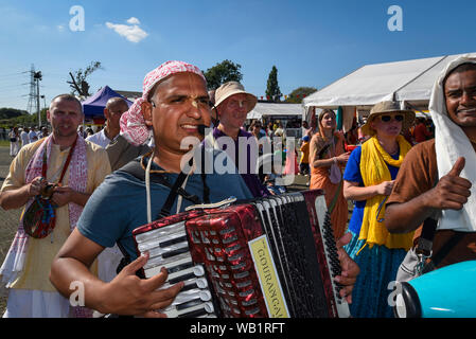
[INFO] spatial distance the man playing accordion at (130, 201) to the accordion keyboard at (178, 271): 26.3 centimeters
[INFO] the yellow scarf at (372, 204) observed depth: 223.0 centimeters
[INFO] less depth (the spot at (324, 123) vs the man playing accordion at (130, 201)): the man playing accordion at (130, 201)
